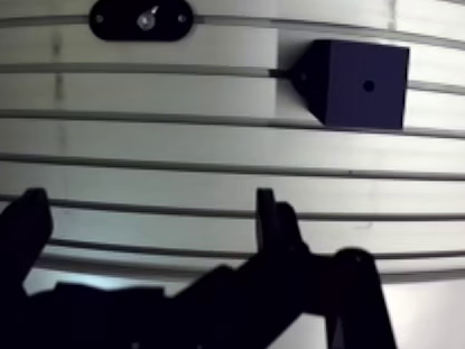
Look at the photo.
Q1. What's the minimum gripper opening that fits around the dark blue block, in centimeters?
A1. 7.4 centimeters

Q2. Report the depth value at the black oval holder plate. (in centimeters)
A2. 39.5 centimeters

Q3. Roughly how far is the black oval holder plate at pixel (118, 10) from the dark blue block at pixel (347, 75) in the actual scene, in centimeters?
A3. 22.6 centimeters

